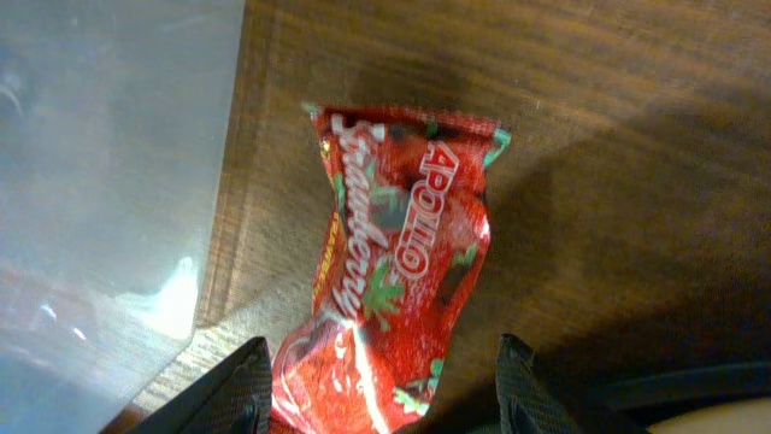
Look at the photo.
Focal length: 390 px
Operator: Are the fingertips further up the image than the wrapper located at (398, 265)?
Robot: no
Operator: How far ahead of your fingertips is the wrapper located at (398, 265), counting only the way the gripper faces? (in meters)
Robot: 0.006
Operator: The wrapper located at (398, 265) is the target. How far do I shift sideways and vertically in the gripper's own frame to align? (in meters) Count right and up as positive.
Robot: (0.004, 0.022)
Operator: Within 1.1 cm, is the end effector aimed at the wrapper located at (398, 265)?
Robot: no
